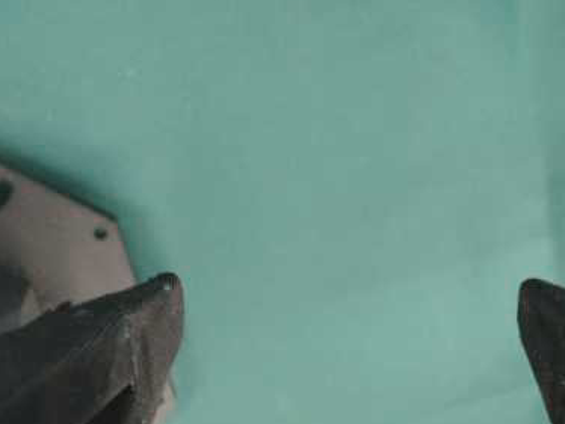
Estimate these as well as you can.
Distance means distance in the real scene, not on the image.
> What is the distance between the point at (281, 202) and the point at (417, 3), measured point to point? Use a full sentence.
A string stretched from the point at (281, 202) to the point at (417, 3) would measure 9.9 centimeters.
> in the picture how much farther away the point at (564, 109) is than the point at (118, 332)
Use a full sentence.
The depth of the point at (564, 109) exceeds that of the point at (118, 332) by 27.7 centimeters.
> In the actual world, the point at (103, 269) is how far from the point at (564, 109)? Use a full sentence.
The distance from the point at (103, 269) to the point at (564, 109) is 20.6 centimeters.
> How long would a straight line from the point at (213, 142) to the point at (74, 196) be? Use a full sentence.
The actual distance between the point at (213, 142) and the point at (74, 196) is close to 6.0 centimeters.
> How far is the point at (74, 196) from where the picture was taken? Use a full sentence.
In this image, the depth of the point at (74, 196) is roughly 39.3 centimeters.
